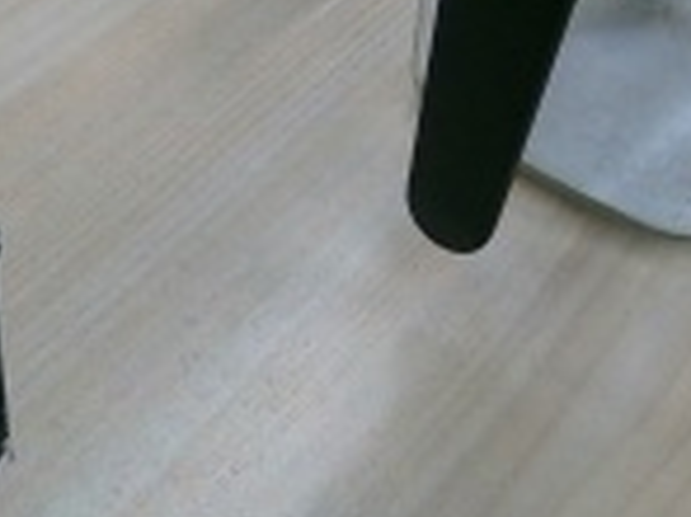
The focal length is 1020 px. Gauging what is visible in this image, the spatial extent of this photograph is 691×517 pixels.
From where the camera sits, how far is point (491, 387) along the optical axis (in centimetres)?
17.0

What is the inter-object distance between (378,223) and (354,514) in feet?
0.18

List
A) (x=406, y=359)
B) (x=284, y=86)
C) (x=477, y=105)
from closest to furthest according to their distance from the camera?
(x=477, y=105) < (x=406, y=359) < (x=284, y=86)

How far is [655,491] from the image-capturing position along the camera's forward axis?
0.16 meters

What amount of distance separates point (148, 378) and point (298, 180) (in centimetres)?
4.9

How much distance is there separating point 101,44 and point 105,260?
0.06 m

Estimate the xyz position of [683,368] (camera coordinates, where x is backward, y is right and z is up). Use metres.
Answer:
(-0.173, 0.056, -0.018)

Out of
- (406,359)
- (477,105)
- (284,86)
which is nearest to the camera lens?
(477,105)

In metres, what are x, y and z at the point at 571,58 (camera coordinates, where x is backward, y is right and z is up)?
(-0.166, 0.037, 0.033)

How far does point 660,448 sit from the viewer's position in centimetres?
16.4

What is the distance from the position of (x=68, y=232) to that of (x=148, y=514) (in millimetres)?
57

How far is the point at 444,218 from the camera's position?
0.525 feet

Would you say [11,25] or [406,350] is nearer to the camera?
[406,350]

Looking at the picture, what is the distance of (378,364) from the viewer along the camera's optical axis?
171mm

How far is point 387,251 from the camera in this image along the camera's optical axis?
185mm

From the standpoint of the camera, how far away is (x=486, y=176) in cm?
15.1

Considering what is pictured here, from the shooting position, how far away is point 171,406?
0.540 feet

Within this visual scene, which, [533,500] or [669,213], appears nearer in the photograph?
[533,500]

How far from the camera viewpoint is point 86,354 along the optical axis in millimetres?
170

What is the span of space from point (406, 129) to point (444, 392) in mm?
60

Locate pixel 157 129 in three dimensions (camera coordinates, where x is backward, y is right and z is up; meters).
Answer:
(-0.201, -0.038, 0.026)

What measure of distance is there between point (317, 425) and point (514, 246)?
0.05 metres
